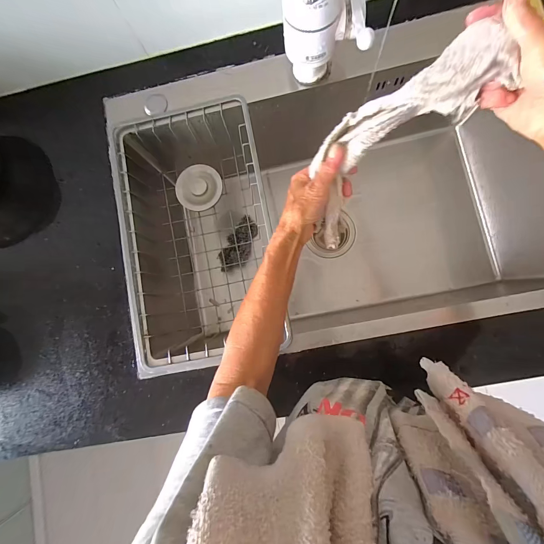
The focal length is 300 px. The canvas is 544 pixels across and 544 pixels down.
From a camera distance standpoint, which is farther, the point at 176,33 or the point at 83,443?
the point at 176,33

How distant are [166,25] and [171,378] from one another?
1.853 feet

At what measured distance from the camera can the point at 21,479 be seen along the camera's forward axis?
115.7 centimetres

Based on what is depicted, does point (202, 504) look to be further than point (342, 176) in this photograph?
No

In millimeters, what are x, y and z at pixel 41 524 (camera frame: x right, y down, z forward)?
(-967, 1058, 1240)

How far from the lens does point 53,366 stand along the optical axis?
0.451 metres

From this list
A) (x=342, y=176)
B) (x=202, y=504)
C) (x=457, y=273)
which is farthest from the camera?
(x=457, y=273)

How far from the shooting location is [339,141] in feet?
1.103

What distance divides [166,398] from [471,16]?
55.8 centimetres

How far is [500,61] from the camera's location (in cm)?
25.0

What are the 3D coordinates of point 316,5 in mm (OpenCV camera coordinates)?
(49, -291, 323)

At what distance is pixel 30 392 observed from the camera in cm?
45.1

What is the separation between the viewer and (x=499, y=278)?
1.881 feet

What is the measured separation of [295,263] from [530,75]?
10.62 inches

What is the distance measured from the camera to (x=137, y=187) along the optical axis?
0.479 metres

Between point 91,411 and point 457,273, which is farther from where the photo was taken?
point 457,273

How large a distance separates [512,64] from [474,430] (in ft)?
0.975

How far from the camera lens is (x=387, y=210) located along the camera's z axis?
93.1 centimetres

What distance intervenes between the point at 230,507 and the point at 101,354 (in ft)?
1.141

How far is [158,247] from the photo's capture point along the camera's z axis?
50.7cm

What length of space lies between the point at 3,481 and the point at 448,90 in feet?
5.639

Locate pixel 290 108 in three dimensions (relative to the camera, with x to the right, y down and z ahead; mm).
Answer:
(31, -273, 495)

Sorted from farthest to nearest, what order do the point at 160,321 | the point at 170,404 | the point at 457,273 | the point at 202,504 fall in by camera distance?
the point at 457,273
the point at 160,321
the point at 170,404
the point at 202,504
